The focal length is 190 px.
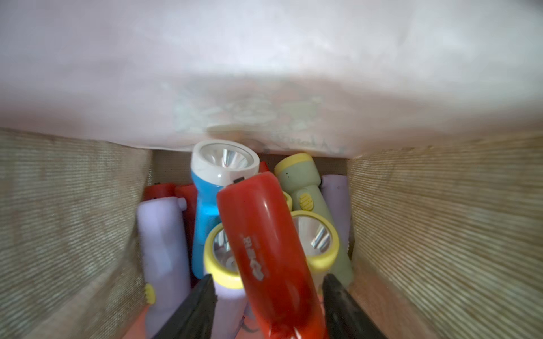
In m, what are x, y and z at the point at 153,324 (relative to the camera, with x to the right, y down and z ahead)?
(-0.098, 0.121, 0.161)

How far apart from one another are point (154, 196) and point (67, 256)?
8.7 centimetres

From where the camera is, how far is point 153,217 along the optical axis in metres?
0.168

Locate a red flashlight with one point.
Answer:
[264, 240]

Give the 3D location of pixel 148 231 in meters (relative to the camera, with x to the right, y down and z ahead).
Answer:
(-0.104, 0.048, 0.167)

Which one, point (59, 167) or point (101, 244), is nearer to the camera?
point (59, 167)

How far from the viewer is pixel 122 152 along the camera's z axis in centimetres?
16.5

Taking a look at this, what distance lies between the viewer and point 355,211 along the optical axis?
0.587ft

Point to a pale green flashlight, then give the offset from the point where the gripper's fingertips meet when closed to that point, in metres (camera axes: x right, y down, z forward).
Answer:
(302, 182), offset (0.034, -0.041, 0.091)

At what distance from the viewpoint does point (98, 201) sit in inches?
5.27

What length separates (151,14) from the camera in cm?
3.8

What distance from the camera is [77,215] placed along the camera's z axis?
0.385 feet

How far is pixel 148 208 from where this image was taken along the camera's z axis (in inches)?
6.65

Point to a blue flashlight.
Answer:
(205, 210)

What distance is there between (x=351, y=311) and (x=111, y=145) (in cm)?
19.1

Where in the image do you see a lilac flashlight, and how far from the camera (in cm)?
(160, 234), 16.7 cm

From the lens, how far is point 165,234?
168mm

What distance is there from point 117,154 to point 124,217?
1.96 inches

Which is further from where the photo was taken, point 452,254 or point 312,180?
point 312,180

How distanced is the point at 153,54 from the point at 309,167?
0.161 metres

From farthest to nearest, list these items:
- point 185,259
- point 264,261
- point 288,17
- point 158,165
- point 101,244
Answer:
point 158,165 > point 185,259 > point 101,244 > point 264,261 > point 288,17
